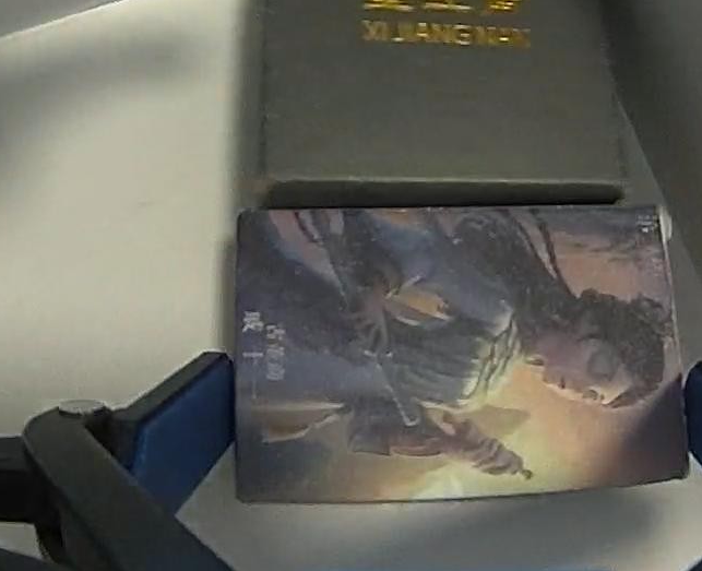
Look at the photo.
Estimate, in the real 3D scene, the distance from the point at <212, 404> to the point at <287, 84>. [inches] 2.5 in
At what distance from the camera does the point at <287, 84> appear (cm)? 15.4 cm
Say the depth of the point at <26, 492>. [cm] 8.7 cm
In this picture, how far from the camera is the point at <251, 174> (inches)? 7.3 in
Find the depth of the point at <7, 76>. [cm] 18.3 cm
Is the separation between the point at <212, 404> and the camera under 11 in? yep
